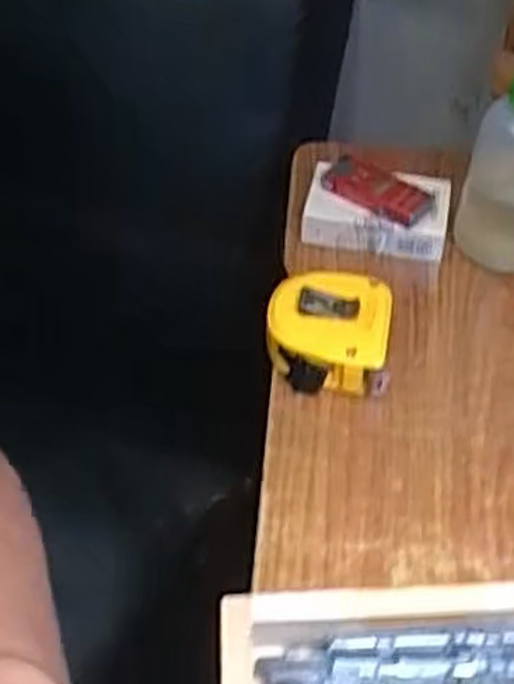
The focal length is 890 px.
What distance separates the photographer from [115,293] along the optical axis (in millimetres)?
1042

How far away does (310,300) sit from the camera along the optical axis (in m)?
0.488

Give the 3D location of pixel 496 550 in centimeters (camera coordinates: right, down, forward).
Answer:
(11.5, 10.1, 41.2)

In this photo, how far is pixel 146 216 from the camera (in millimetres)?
939

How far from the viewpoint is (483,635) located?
35.8 cm

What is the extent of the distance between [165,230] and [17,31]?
0.246 m

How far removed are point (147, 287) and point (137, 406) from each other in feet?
0.620

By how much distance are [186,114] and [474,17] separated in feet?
0.959

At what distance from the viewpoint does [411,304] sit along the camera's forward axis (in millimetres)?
536

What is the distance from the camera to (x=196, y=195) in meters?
0.903

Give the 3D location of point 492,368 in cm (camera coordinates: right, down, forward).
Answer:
(13.3, 1.6, 49.4)

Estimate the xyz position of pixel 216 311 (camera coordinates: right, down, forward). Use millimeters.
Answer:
(-42, -31, 989)

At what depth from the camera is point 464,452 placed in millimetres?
450

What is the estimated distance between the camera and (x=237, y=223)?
0.878 m

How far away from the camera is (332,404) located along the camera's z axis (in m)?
0.480
